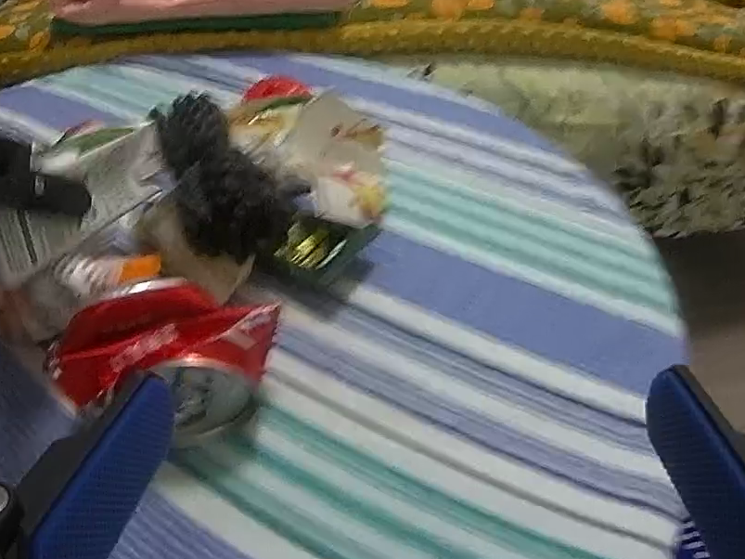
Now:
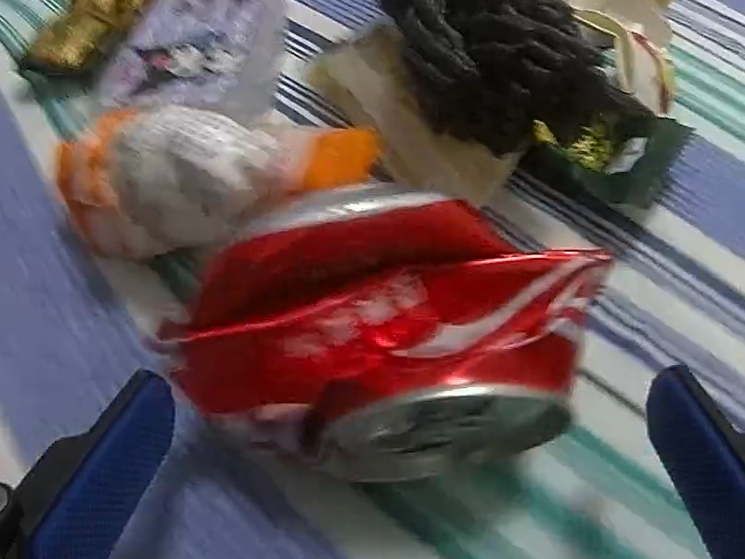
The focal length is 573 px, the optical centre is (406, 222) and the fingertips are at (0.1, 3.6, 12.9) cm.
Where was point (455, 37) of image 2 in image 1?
[199, 197]
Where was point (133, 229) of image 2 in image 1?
[30, 323]
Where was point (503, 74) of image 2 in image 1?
[225, 217]
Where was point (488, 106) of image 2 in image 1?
[220, 236]
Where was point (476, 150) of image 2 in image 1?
[224, 262]
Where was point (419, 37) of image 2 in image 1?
[181, 199]
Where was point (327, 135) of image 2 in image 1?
[134, 260]
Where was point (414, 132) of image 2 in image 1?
[186, 255]
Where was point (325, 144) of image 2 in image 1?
[130, 264]
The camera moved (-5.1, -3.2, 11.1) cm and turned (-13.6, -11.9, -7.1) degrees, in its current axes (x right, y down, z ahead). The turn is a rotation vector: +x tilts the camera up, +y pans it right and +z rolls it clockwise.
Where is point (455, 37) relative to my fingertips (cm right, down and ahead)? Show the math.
Match in image 1: (199, 197)
Lens distortion: too large to triangulate
Estimated depth ~ 15.1 cm
Right of the camera ~ 1.4 cm
Down from the camera ~ -5.1 cm
Offset = (right, down, depth) - fingertips = (1.4, -5.1, 15.1) - (0.1, 3.6, 12.9) = (1.3, -8.7, 2.2) cm
Between the fingers? no
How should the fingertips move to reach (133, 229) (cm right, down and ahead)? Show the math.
Match in image 1: (30, 323)
Lens distortion: too large to triangulate
Estimated depth ~ 14.3 cm
Right of the camera ~ -7.4 cm
Down from the camera ~ 0.2 cm
Offset = (right, down, depth) - fingertips = (-7.4, 0.2, 14.3) - (0.1, 3.6, 12.9) = (-7.5, -3.4, 1.4) cm
Between the fingers? no
